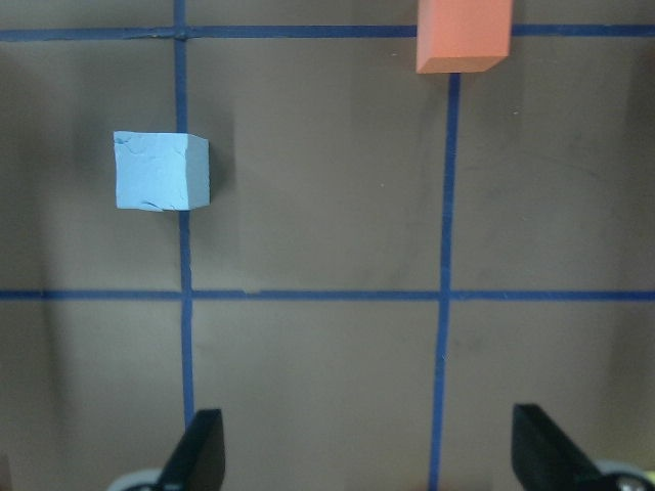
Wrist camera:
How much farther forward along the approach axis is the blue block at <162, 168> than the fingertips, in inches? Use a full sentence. The gripper's remaining advance to be level with the blue block at <162, 168> is 8.9 in.
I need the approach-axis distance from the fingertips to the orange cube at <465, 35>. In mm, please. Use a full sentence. To be level with the orange cube at <465, 35>, the gripper must still advance 219 mm.
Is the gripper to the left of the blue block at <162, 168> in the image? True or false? False
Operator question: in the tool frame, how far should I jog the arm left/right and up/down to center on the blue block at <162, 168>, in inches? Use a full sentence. The in-plane displacement from the gripper axis to the blue block at <162, 168> amounts to 5.7 in left and 3.7 in up.
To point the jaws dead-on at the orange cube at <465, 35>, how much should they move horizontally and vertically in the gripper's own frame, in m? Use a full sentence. The sideways and vertical offset from the gripper's axis to the orange cube at <465, 35> is 0.089 m right and 0.192 m up.
